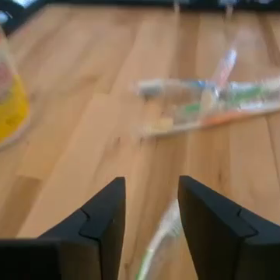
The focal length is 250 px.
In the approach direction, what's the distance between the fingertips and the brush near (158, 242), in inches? 3 in
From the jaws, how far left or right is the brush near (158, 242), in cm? right by 1 cm
